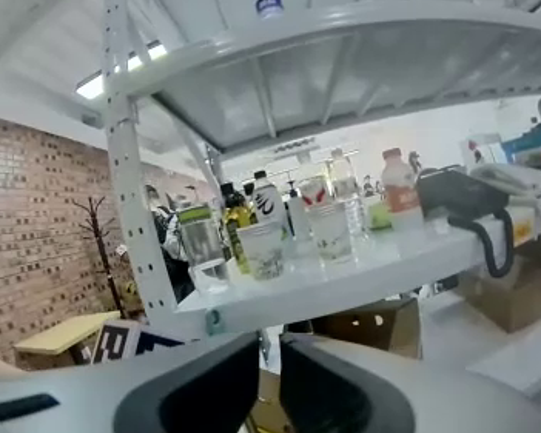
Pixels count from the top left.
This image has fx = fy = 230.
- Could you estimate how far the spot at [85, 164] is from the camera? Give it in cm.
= 201.3
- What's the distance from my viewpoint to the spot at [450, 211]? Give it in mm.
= 408
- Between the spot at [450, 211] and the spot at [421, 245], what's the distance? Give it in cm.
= 16.0
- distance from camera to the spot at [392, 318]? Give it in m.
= 0.504
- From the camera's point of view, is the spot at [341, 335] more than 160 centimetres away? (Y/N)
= N
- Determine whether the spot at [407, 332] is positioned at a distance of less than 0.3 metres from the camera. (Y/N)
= N
